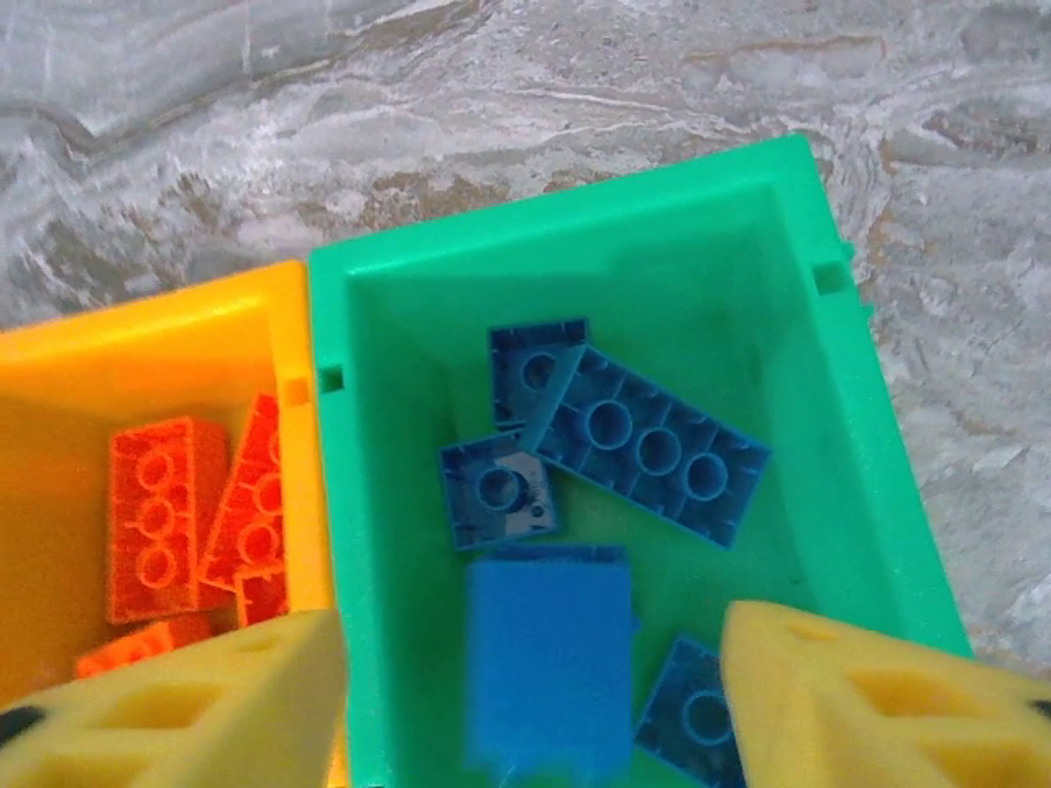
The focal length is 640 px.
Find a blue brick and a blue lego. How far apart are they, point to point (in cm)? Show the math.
Blue brick: at (498, 488), depth ≈ 19.2 cm
Blue lego: at (603, 426), depth ≈ 17.5 cm
Difference across the image ≈ 3.5 cm
Depth difference = 19.2 - 17.5 = 1.7 cm
Distance = √(difference across the image² + depth difference²) = √(3.5² + 1.7²) = 3.9 cm
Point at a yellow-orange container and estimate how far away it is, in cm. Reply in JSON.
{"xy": [194, 352], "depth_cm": 17.9}
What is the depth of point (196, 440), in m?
0.215
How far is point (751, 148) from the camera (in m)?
0.142
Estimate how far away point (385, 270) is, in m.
0.154
